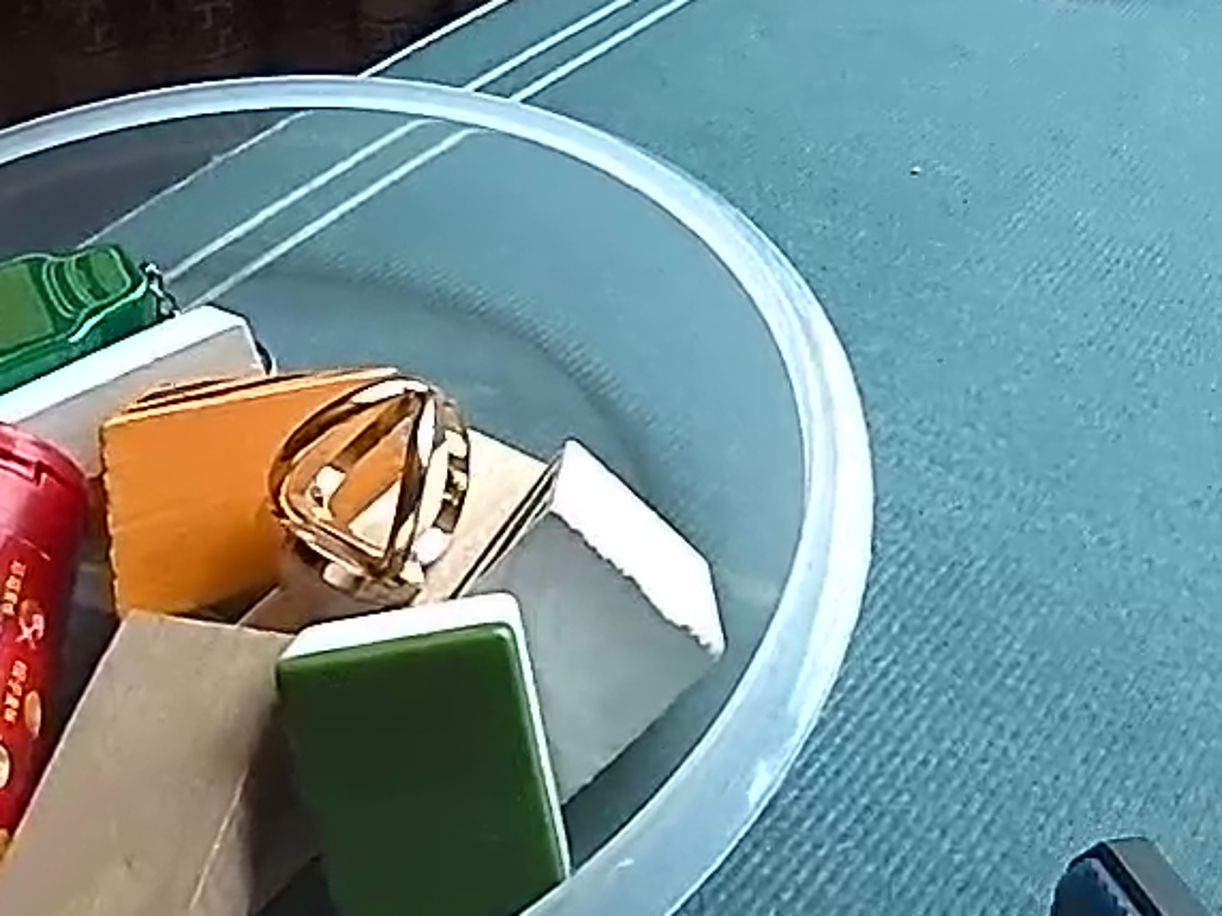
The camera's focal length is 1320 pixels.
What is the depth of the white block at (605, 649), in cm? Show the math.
Real size ≈ 3.1 cm
Edge pixels: (499, 543), (666, 710)
Size in pixels = √((666 - 499)² + (710 - 543)²) = 236 px
Distance = focal length × real size / size in pixels = 1320 × 3.1 / 236 = 17.3 cm
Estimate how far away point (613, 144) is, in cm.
24.7
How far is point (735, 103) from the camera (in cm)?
33.1
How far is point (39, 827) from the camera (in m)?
0.15
